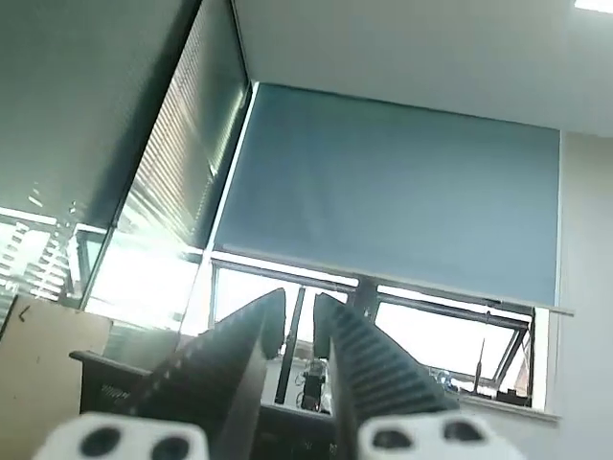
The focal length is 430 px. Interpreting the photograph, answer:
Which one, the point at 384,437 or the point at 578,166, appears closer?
the point at 384,437

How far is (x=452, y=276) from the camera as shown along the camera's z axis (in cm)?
236.4

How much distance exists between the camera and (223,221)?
2.519m

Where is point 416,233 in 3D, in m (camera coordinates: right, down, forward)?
(0.575, 0.017, 2.450)

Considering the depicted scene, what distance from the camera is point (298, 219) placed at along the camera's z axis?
2502 mm

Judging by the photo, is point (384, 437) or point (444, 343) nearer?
point (384, 437)

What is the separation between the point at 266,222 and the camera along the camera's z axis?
2.506 metres

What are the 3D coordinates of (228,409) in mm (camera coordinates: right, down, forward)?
(-17, 35, 85)

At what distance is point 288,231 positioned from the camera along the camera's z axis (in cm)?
248.3

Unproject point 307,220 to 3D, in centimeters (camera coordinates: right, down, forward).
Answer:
(-4.1, -5.5, 249.7)

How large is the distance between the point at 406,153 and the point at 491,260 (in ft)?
2.591

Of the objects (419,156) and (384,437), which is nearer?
(384,437)

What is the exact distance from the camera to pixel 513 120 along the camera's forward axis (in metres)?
2.670

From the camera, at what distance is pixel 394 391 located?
8.8 centimetres

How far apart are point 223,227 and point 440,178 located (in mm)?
1304

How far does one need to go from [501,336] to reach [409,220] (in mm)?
803

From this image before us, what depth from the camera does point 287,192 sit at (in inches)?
100.86

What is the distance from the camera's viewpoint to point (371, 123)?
2.699 meters

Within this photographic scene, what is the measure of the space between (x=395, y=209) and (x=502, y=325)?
2.848 feet

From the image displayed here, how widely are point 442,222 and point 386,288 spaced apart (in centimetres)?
49.7

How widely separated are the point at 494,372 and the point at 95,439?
100.97 inches
